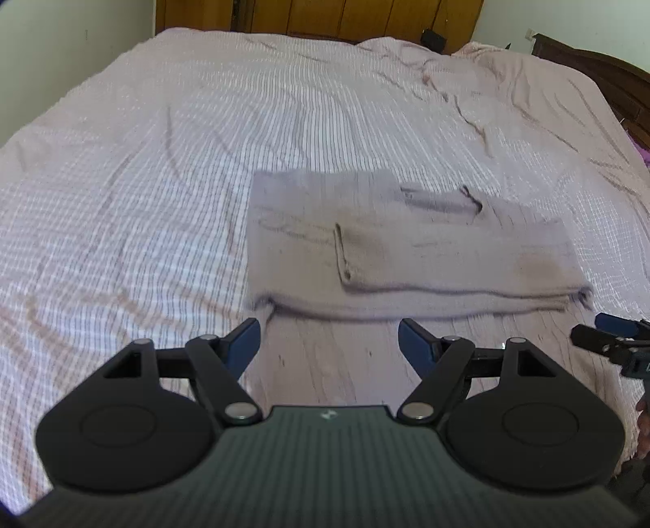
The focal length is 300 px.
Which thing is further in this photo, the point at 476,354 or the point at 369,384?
the point at 369,384

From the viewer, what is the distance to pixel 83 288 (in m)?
0.216

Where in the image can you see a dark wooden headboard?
(602, 76)

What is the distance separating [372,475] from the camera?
0.151 ft

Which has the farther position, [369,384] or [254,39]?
[254,39]

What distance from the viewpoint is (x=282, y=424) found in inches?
2.33

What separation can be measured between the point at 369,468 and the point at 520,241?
16.77 inches

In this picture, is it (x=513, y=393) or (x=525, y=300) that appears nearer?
(x=513, y=393)

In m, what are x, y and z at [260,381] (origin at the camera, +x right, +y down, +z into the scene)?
(-0.050, 0.092, 0.213)

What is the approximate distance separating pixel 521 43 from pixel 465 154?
7.354 ft

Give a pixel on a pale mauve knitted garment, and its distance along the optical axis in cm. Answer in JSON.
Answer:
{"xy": [406, 247], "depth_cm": 31.9}

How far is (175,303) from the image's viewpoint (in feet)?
0.783

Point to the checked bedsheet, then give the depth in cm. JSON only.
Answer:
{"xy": [142, 182], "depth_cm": 32.0}

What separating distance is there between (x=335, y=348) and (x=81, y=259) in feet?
0.858

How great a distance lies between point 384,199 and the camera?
0.376 metres

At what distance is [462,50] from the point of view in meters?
1.332

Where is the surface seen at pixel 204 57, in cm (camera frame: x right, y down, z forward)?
(-36.5, -59.5, 71.7)

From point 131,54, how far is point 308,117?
79.0 cm

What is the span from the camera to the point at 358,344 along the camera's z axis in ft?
0.807

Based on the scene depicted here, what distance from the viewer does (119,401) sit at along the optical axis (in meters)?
0.057
